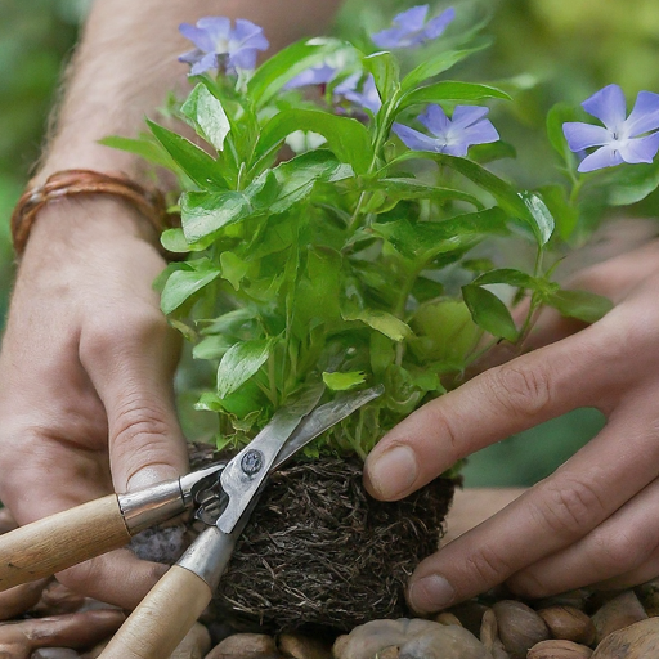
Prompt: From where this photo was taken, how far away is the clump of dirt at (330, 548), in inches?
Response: Close to 15.9 inches.

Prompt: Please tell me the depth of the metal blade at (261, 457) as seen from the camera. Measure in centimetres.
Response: Approximately 39.8 centimetres.

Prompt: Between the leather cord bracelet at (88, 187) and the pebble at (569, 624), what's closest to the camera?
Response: The pebble.

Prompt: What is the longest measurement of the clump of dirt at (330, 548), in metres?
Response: About 0.084 metres, I think.

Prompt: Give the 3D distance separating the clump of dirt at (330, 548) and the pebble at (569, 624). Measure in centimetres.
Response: About 8.4 centimetres.

